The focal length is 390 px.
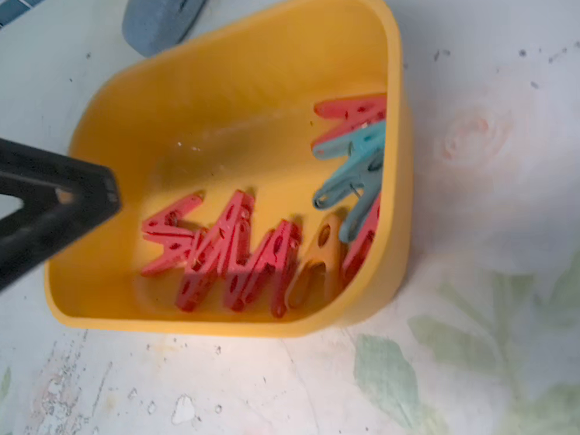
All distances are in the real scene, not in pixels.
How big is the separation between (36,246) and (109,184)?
0.094 ft

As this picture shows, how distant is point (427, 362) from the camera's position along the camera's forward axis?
0.622 ft

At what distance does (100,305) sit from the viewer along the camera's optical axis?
28.7 cm

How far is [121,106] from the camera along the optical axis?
31.5 centimetres

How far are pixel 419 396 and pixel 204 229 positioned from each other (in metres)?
0.183

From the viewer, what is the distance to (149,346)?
304 millimetres

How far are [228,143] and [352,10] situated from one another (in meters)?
0.142

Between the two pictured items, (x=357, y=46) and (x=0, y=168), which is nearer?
(x=0, y=168)

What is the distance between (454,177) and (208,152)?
0.194 meters

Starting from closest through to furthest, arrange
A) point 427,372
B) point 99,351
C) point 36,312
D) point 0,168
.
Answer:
point 0,168 → point 427,372 → point 99,351 → point 36,312

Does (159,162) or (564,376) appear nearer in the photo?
(564,376)

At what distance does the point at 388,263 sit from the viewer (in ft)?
0.538

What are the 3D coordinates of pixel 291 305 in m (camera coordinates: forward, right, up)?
(0.235, 0.002, -0.051)

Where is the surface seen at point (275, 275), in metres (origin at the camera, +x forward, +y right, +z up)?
(0.246, -0.008, -0.035)

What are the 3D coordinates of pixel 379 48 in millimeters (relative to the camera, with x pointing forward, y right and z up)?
(222, 50, 83)

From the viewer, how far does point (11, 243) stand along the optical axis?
126mm

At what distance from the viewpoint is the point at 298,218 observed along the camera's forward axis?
10.31 inches

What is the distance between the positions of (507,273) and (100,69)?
1.486 ft

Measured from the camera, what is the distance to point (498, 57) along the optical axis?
0.733 ft

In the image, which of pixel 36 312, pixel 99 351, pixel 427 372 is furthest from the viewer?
pixel 36 312

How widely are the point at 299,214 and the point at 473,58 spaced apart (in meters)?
0.133

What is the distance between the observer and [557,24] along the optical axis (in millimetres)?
211

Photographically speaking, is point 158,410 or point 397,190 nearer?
point 397,190
